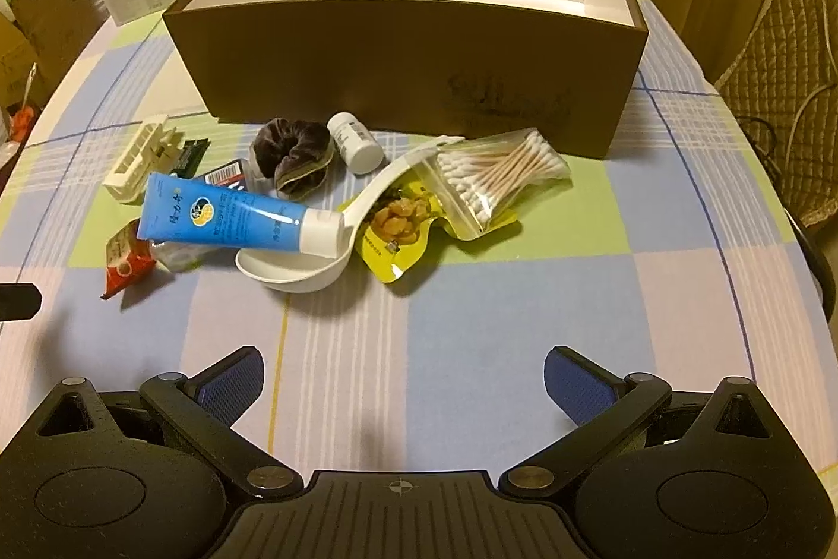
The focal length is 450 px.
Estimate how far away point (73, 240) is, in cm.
31.9
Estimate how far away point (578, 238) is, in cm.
27.5
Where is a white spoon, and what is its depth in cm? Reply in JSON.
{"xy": [310, 275], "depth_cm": 23.7}
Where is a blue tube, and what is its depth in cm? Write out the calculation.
Position in the image: (181, 211)
Endpoints: (238, 247), (247, 191)
Size in the image = sqrt((247 - 238)**2 + (247 - 191)**2) = 57 px
Real size ~ 3.4 cm
Distance = focal length * real size / size in the image = 450 * 3.4 / 57 = 26.8 cm
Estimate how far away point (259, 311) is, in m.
0.269
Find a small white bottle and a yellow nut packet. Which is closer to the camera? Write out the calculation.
Small white bottle: at (356, 144), depth ~ 30.3 cm
Yellow nut packet: at (395, 230), depth ~ 26.7 cm
Depths: 26.7 < 30.3
Closer: yellow nut packet
